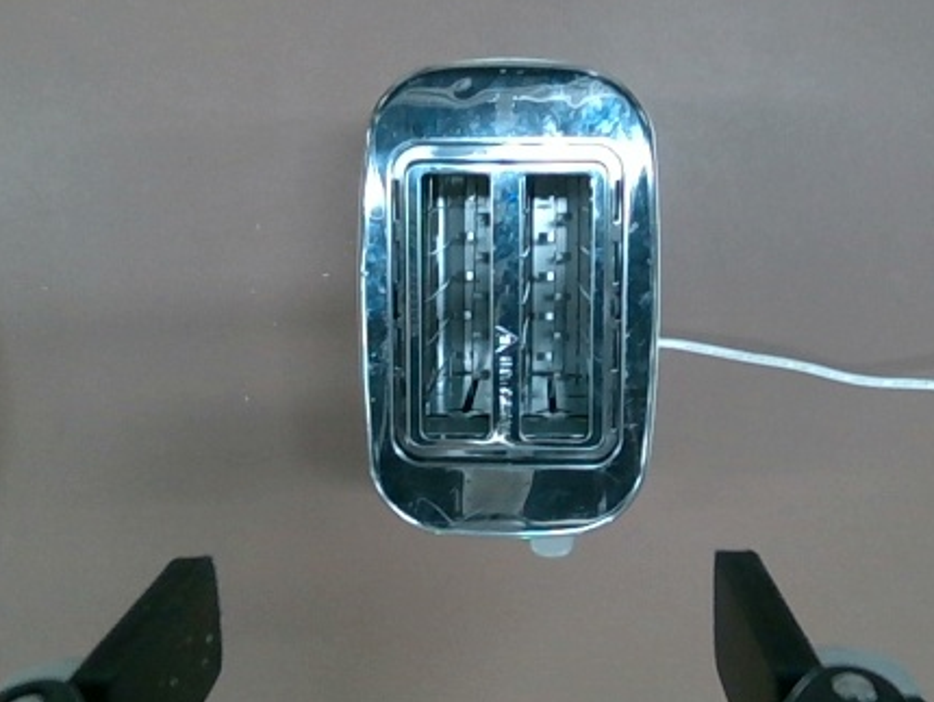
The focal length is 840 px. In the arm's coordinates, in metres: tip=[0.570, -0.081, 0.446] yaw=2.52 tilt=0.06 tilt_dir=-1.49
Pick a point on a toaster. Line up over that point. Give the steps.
Toaster: pixel (507, 292)
Going straight down, the gripper lands at: (517, 341)
Gap right in the picture: about -0.004 m
Gap up in the picture: about 0.025 m
Picture right, in the arm's axes = (cos(yaw), sin(yaw)) = (cos(2.52), sin(2.52)) = (-0.813, 0.582)
Picture up, in the arm's axes = (-sin(yaw), cos(yaw)) = (-0.582, -0.813)
Move = gap right * picture right + gap up * picture up = -0.004 * (-0.813, 0.582) + 0.025 * (-0.582, -0.813) = (-0.011, -0.023) m
Target = tip + move = (0.570, -0.081) + (-0.011, -0.023) = (0.559, -0.104) m
Length of the move = sqrt((-0.011)^2 + (-0.023)^2) = 0.025 m
Lined up before moving (within 0.02 m)? 0.025 >= 0.02, so no
